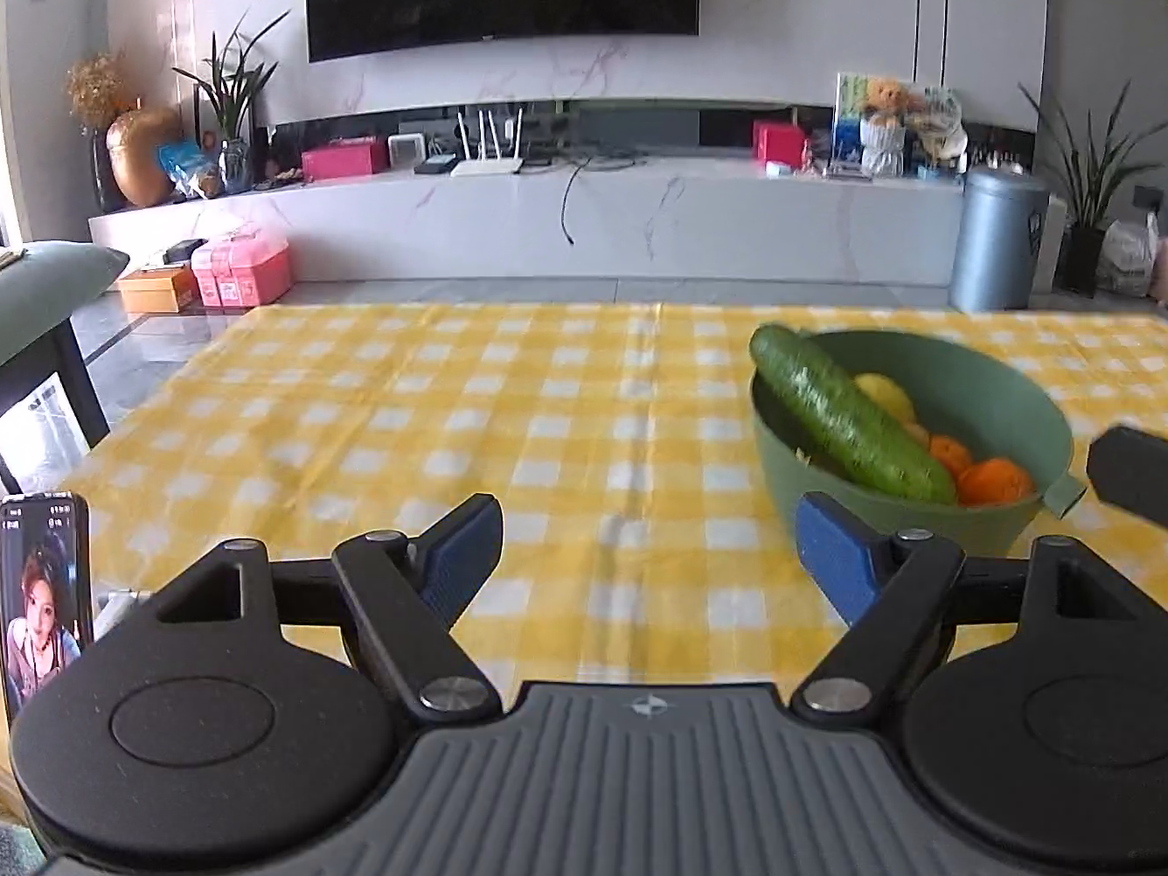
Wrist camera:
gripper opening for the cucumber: 3.3 centimetres.
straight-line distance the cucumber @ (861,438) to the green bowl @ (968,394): 16.5 centimetres.
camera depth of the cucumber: 29.6 centimetres.
